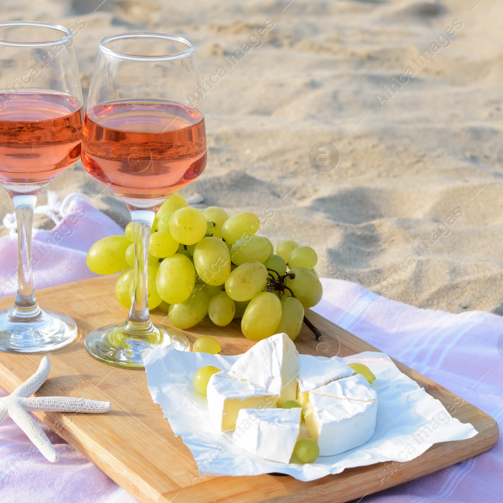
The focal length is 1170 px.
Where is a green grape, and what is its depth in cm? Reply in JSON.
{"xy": [261, 317], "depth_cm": 77.1}
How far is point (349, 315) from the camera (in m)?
0.92
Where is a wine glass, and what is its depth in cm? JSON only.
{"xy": [142, 160], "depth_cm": 67.4}
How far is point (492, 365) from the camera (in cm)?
83.3
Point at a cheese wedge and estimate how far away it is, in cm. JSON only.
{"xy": [339, 423], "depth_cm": 64.2}
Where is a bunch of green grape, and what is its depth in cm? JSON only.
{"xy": [215, 270], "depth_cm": 77.5}
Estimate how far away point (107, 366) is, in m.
0.75
